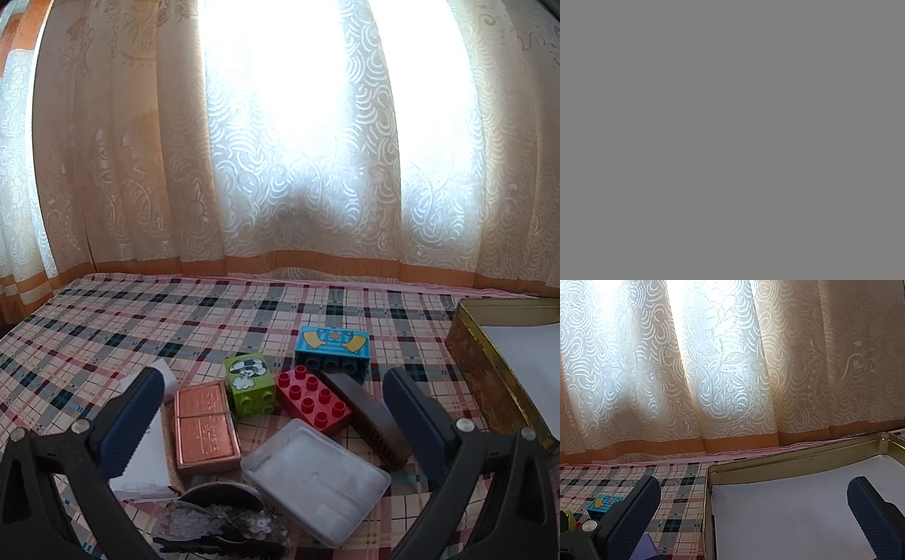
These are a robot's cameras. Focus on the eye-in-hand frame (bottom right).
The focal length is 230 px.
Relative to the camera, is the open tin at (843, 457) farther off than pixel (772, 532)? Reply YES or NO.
YES
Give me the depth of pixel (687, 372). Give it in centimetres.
39.7 centimetres
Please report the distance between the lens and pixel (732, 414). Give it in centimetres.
41.1 centimetres
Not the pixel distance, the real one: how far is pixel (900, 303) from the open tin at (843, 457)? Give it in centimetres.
34.9 centimetres
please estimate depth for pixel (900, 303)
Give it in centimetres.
32.7 centimetres
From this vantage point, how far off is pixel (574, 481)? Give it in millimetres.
368 millimetres
